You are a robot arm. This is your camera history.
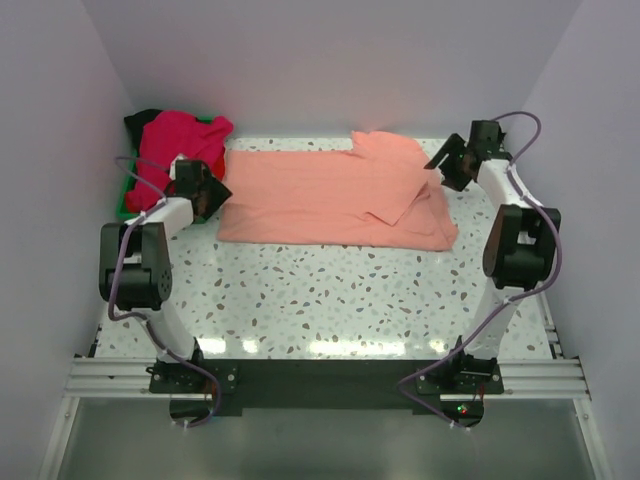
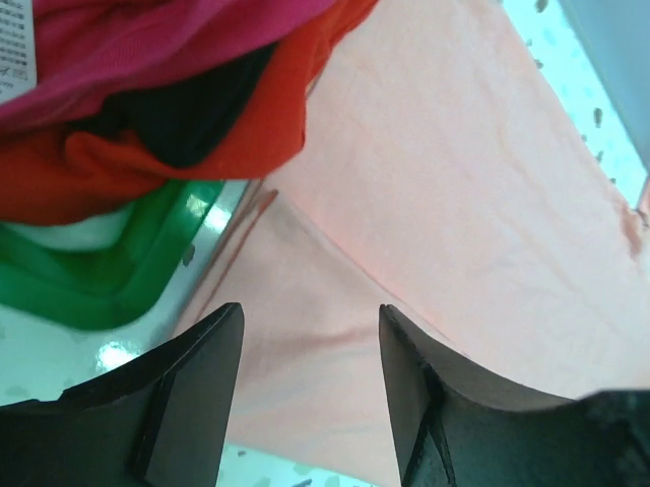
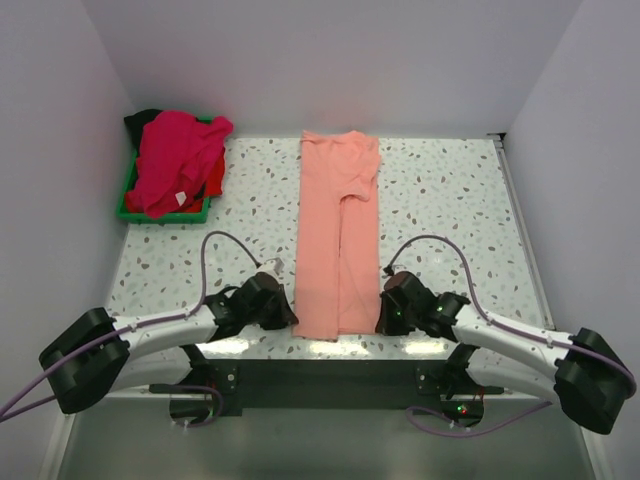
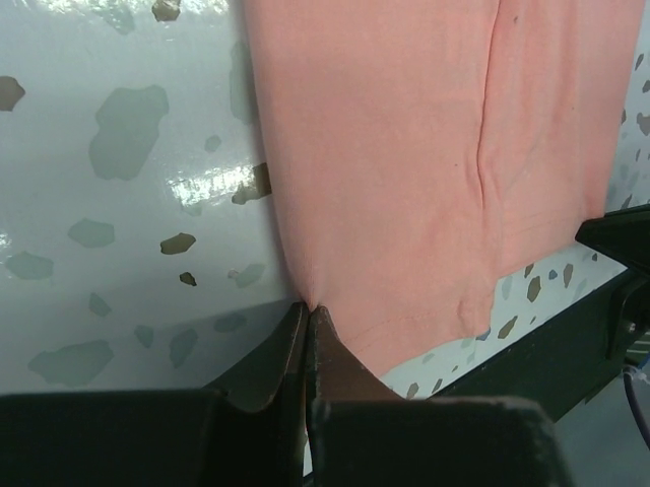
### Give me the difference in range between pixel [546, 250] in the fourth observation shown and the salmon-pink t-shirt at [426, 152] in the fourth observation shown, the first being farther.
Around 2.9 in.

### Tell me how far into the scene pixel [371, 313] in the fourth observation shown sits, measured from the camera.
Around 6.4 in.

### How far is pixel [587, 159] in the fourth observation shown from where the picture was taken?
Around 8.7 in.

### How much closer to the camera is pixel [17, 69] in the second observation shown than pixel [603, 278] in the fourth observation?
7.8 in.

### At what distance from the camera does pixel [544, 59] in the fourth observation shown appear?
Around 7.0 in.

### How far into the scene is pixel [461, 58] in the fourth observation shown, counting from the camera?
Around 6.0 in.

